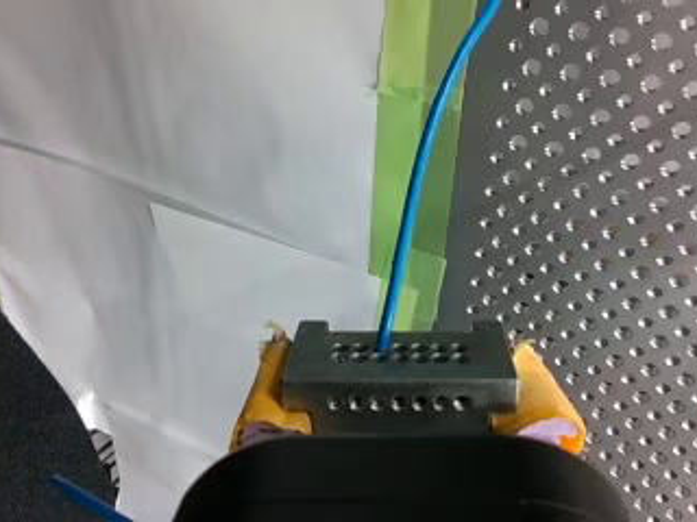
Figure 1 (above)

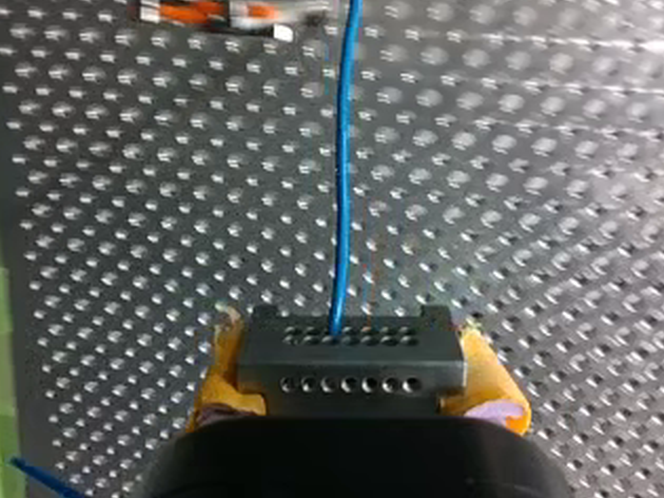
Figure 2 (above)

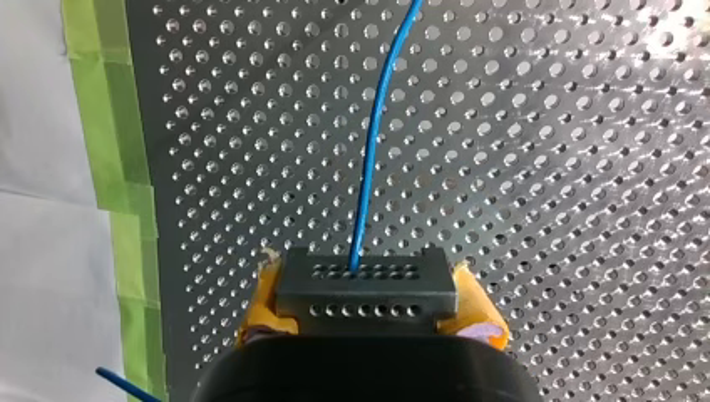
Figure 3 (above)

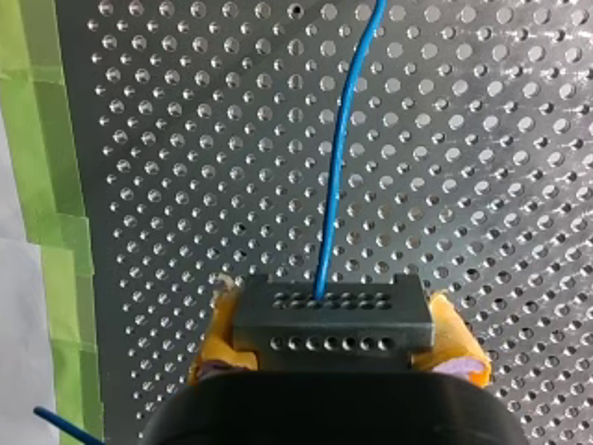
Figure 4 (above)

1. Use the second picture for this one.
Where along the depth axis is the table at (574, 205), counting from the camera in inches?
Roughly 12.8 inches from the viewpoint.
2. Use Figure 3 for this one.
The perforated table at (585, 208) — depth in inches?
Roughly 13.9 inches.
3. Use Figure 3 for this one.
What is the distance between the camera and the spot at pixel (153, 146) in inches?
Roughly 15.4 inches.
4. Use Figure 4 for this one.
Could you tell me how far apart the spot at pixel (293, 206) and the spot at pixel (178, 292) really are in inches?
I get 4.4 inches.
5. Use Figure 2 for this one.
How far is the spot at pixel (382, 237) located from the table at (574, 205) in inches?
I'd say 4.0 inches.
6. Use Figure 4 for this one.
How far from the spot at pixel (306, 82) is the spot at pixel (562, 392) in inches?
Looks like 10.9 inches.
